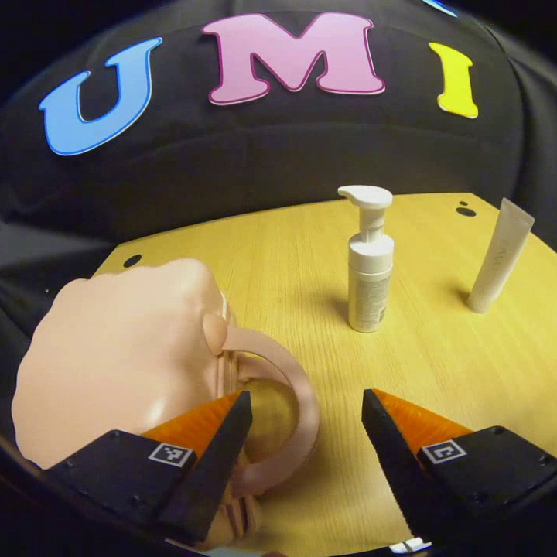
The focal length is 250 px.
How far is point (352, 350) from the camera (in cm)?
29.0
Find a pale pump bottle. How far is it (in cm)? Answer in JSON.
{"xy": [371, 244], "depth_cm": 22.8}
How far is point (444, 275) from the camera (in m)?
0.370
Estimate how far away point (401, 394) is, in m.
0.234
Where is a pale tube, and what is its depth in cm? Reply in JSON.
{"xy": [512, 229], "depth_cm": 19.8}
